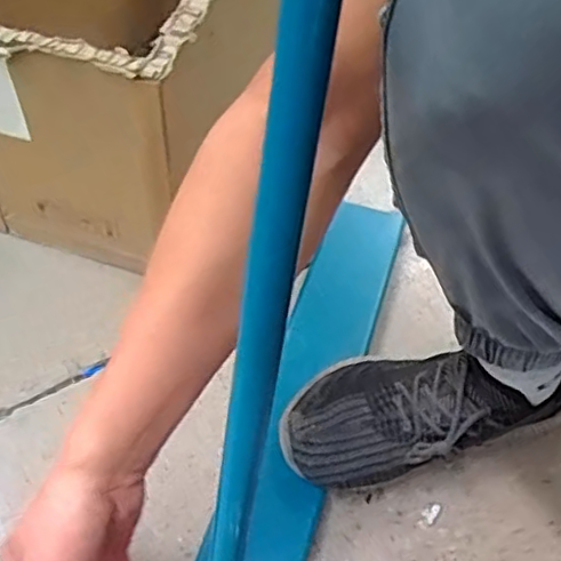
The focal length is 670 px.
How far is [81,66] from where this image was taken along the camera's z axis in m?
0.531

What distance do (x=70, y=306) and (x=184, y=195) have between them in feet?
1.110

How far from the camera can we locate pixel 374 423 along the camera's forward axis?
55.7cm

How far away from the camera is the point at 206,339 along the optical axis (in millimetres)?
416

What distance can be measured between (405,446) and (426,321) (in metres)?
0.182

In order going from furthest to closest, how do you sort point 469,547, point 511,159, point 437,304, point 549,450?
point 437,304 > point 549,450 > point 469,547 > point 511,159

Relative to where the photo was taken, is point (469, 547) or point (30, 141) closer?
point (469, 547)

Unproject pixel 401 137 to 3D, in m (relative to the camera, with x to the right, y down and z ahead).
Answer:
(0.048, -0.057, 0.271)

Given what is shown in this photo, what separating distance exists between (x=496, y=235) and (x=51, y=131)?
17.64 inches

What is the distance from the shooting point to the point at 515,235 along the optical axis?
286mm

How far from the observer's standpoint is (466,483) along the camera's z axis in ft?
1.944

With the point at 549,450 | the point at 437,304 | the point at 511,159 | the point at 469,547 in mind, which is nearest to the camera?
the point at 511,159

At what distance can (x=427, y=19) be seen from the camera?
217 mm

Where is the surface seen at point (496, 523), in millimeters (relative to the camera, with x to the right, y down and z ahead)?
(185, 209, 570)

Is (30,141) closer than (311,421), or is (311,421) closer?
(311,421)

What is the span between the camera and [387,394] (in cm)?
57.3

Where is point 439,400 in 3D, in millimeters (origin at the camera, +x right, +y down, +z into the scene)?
(129, 98, 544)

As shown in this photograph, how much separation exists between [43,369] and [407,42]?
0.517 m

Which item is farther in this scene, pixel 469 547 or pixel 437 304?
pixel 437 304

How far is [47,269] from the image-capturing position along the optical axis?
72.6 cm

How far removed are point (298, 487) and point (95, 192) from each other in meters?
0.334

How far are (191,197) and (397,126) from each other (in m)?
0.160

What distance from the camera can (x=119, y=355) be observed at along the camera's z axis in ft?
1.338
